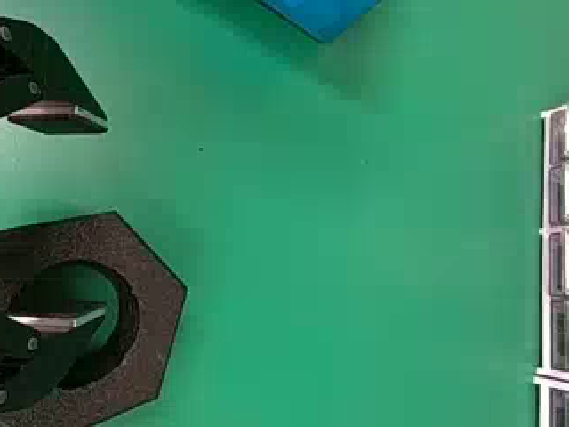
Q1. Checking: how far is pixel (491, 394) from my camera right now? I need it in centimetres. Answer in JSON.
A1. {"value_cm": 37.6}

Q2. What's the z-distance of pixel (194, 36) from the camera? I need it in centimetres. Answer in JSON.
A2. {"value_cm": 25.3}

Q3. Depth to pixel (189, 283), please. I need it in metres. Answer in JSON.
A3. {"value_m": 0.228}

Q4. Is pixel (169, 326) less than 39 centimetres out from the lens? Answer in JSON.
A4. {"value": true}

